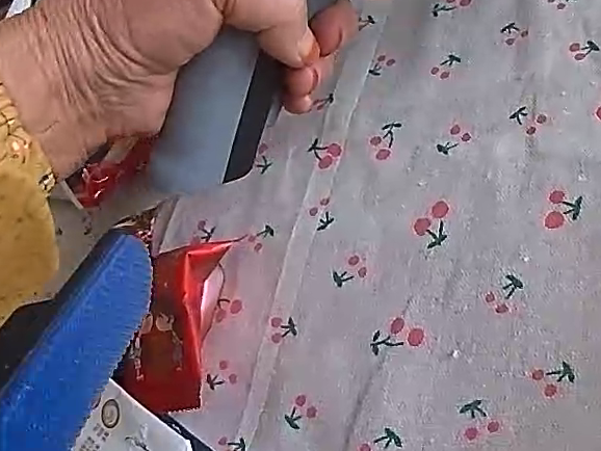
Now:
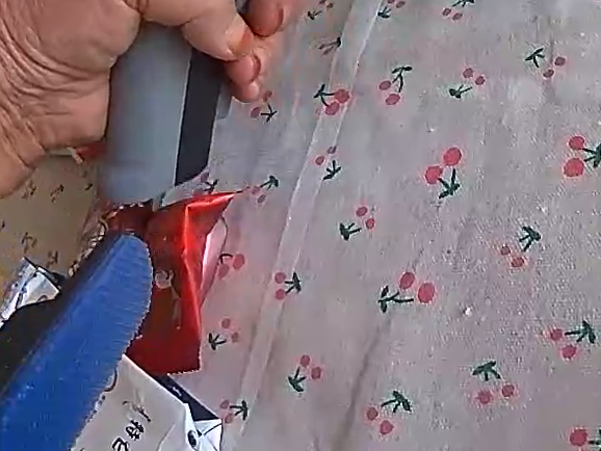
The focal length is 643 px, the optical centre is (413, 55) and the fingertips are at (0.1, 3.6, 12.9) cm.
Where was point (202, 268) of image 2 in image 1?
[201, 313]
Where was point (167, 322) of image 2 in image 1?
[168, 363]
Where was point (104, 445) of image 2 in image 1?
out of view
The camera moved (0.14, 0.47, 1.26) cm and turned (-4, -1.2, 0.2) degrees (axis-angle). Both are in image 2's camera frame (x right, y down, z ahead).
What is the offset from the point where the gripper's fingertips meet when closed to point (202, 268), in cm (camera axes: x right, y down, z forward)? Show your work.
Same point in image 1: (201, 313)
Lens distortion: too large to triangulate
Estimated depth ≈ 22.5 cm
Right of the camera ≈ -8.0 cm
Down from the camera ≈ 8.1 cm
Offset = (right, down, depth) - fingertips = (-8.0, 8.1, 22.5) - (0.1, 3.6, 12.9) = (-8.1, 4.5, 9.6) cm
Would the fingertips close on that exact spot? no
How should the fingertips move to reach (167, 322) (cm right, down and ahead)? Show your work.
Same point in image 1: (168, 363)
Lens distortion: too large to triangulate
Estimated depth ≈ 19.2 cm
Right of the camera ≈ -8.3 cm
Down from the camera ≈ 9.0 cm
Offset = (right, down, depth) - fingertips = (-8.3, 9.0, 19.2) - (0.1, 3.6, 12.9) = (-8.4, 5.4, 6.3) cm
Would the fingertips close on that exact spot? no
